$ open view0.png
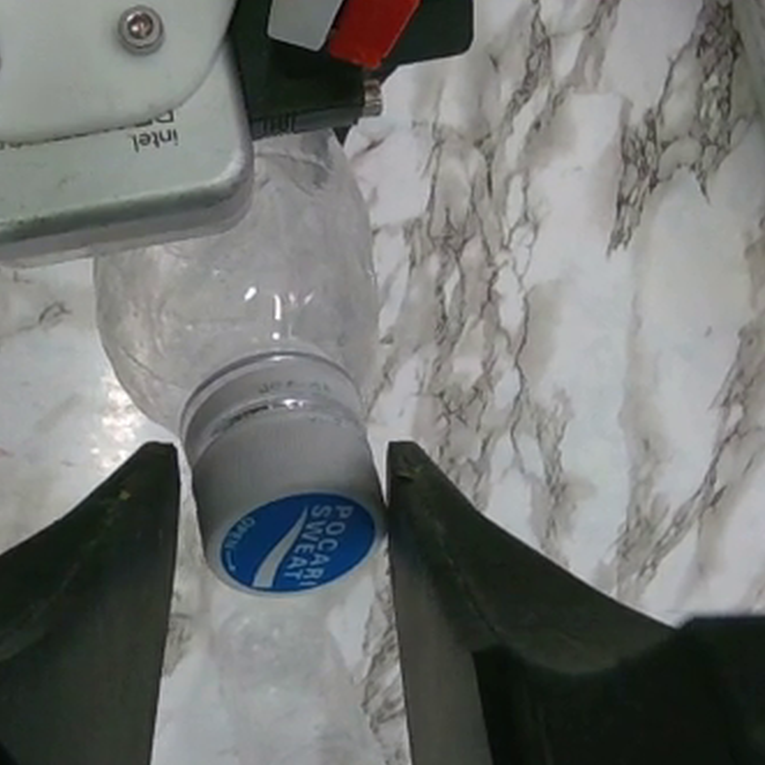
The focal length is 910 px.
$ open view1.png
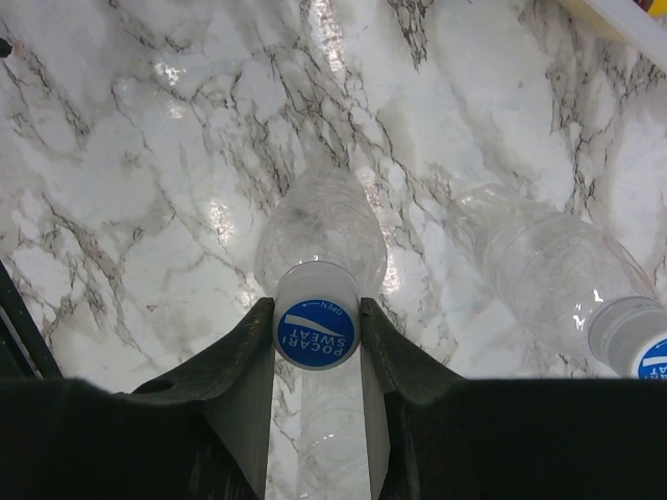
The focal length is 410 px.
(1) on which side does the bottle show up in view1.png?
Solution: right
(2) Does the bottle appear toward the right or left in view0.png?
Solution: left
